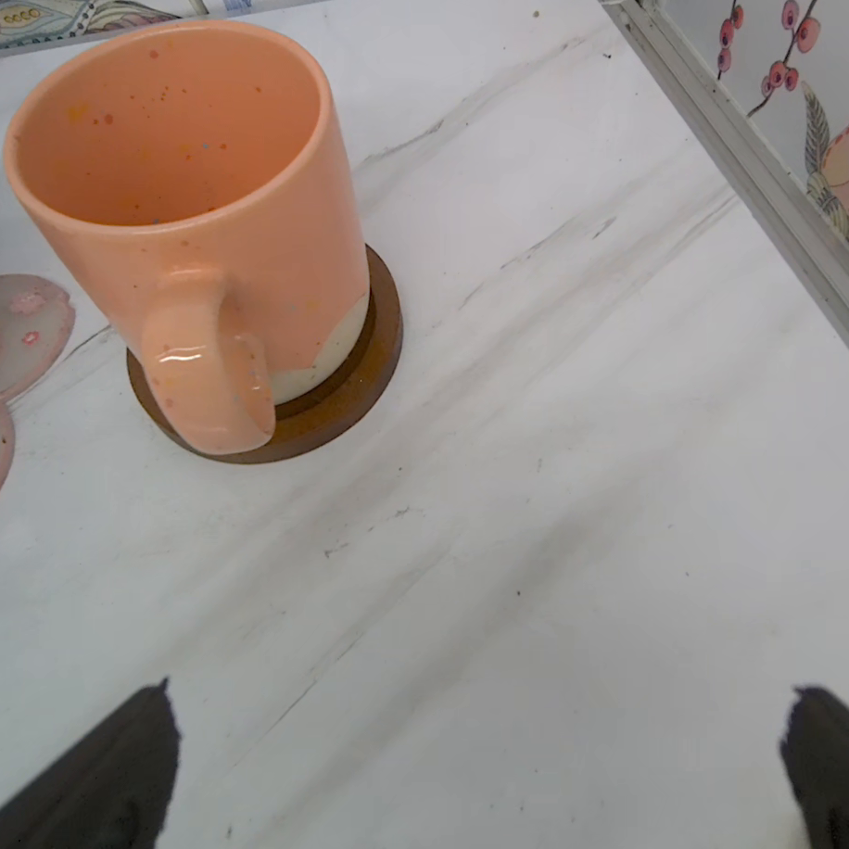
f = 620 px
Let's figure out how wide the orange mug at <175, 146> is. Give it in m. Number only.
0.081
What depth does the camera see the orange mug at <175, 146> at in m? Number only.
0.221
